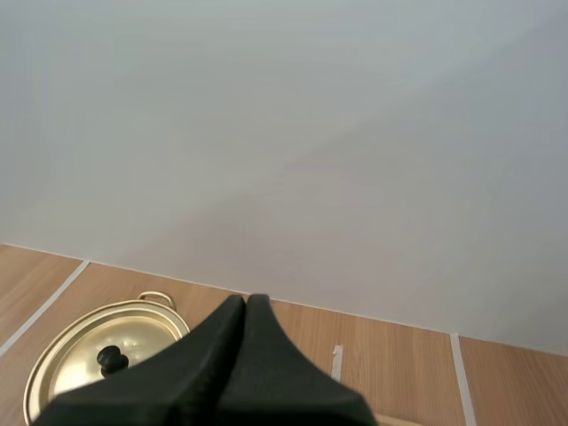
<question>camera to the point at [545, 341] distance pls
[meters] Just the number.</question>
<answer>0.473</answer>
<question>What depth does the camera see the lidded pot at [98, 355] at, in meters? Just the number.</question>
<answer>0.355</answer>
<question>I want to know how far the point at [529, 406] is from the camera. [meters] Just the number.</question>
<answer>0.424</answer>
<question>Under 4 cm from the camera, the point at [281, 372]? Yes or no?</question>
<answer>no</answer>
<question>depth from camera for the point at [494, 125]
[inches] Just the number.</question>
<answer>12.7</answer>
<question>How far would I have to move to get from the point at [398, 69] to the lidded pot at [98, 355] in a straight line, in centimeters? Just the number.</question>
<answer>41.1</answer>
